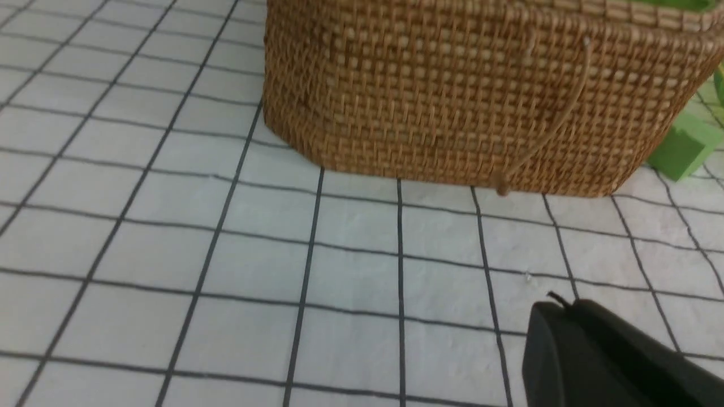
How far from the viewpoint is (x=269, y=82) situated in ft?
1.025

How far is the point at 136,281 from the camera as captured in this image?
0.236 m

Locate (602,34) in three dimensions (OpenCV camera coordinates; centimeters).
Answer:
(11.8, -8.7, 25.4)

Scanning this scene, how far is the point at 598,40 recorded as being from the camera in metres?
0.257

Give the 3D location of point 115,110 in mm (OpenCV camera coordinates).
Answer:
(-155, -62, 320)

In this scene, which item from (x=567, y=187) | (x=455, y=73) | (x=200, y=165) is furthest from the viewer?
(x=567, y=187)

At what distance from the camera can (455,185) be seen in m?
0.323

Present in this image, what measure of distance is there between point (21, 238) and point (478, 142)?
0.788ft

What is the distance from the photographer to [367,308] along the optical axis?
0.809 ft

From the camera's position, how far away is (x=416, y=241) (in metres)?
0.284

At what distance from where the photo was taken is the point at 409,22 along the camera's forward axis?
24.7 cm

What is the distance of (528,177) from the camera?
12.68 inches

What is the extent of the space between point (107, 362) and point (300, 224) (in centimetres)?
11.2

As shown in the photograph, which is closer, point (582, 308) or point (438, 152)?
point (582, 308)

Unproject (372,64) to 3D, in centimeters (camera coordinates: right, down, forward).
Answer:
(0.4, -7.4, 26.1)

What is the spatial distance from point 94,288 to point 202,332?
2.14 inches

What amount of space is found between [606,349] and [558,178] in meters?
0.244

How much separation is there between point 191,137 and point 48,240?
101mm

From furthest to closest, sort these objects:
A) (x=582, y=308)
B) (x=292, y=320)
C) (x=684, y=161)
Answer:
(x=684, y=161), (x=292, y=320), (x=582, y=308)

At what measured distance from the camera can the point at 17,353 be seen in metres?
0.203

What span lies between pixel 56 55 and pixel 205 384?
271mm

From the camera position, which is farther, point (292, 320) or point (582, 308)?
point (292, 320)

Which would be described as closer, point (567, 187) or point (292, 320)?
point (292, 320)
